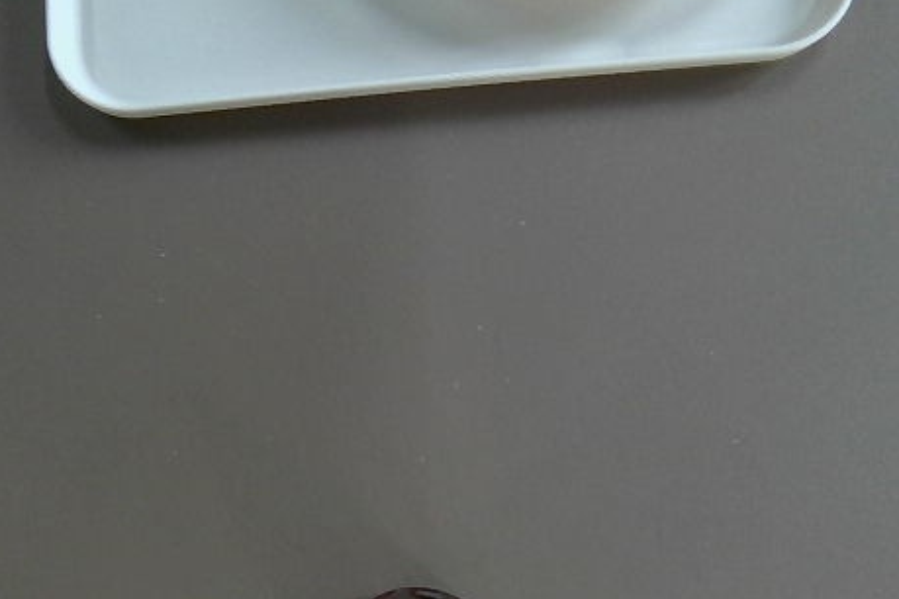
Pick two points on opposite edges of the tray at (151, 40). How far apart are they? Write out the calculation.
Physical size ≈ 29.2 cm
Edges: (47, 39), (819, 39)
Size in the image = 819 − 47 = 772 px
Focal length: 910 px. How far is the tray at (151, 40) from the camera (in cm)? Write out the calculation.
Depth = focal length × physical size ÷ size in the image = 910 × 29.2 ÷ 772 = 34.4 cm
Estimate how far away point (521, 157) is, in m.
0.347
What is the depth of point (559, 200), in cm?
34.5
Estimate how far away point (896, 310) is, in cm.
33.2
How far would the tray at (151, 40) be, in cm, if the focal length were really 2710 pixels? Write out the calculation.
Depth = focal length × physical size ÷ size in the image = 2710 × 29.2 ÷ 772 = 102.5 cm
